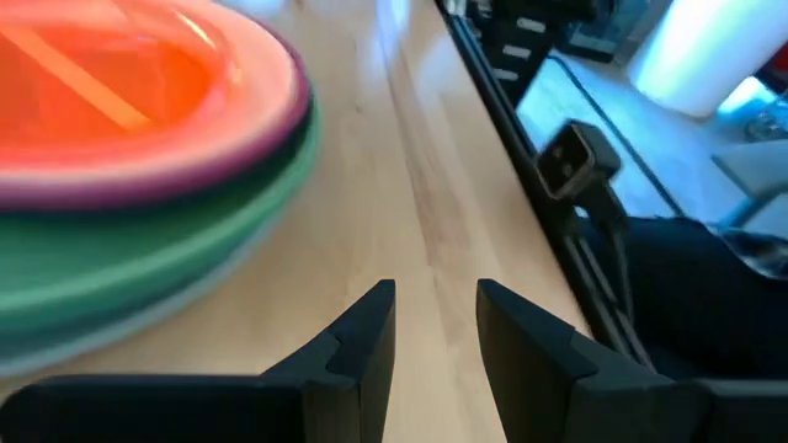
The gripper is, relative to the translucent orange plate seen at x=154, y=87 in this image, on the right.
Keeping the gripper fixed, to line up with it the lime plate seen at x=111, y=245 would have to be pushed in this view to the right.
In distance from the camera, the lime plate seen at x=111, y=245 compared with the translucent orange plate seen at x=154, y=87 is closer.
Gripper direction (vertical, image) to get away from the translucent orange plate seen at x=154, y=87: down.
